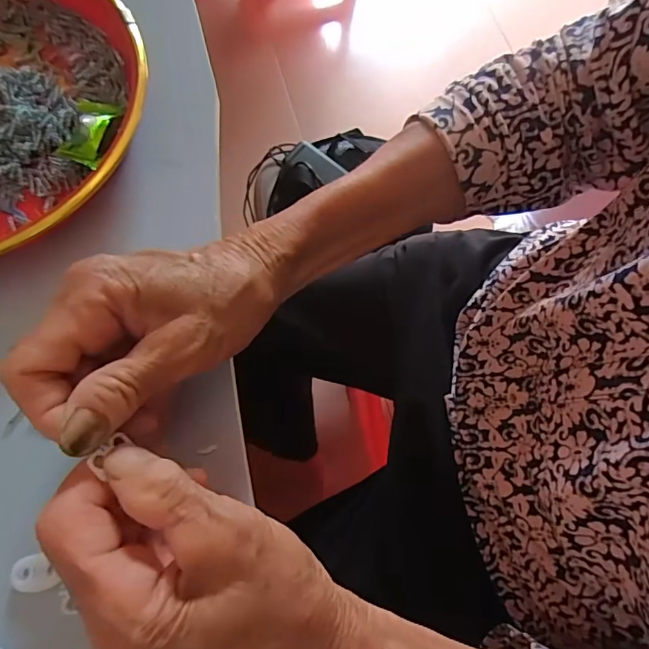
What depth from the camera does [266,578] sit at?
0.538 feet

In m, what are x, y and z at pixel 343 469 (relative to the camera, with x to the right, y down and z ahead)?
(0.039, 0.295, 0.996)

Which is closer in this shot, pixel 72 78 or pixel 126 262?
pixel 126 262

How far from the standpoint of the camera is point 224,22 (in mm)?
1362

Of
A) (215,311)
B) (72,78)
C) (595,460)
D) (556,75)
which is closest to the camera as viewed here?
(215,311)

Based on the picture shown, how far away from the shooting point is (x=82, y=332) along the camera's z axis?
0.608 ft

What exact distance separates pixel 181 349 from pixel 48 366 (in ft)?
0.156

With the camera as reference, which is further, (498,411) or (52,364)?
(498,411)

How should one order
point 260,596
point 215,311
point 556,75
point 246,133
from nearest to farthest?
1. point 260,596
2. point 215,311
3. point 556,75
4. point 246,133

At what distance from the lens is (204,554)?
0.160 m

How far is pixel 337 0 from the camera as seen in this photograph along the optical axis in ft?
4.940

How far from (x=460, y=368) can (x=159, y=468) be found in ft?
0.794

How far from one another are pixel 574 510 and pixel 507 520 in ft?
0.228

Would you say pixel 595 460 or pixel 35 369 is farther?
pixel 595 460

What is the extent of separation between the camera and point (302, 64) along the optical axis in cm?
151.4

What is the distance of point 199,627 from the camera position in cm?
15.6

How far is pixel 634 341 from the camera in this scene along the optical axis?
231 mm

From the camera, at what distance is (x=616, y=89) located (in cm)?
24.6

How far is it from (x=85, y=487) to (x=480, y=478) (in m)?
0.255

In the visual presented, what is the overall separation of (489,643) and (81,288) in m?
0.291

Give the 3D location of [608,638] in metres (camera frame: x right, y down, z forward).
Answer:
(0.165, 0.183, 0.285)

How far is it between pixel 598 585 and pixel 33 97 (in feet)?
1.404

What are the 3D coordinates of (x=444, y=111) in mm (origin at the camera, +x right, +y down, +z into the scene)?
(66, -116, 267)
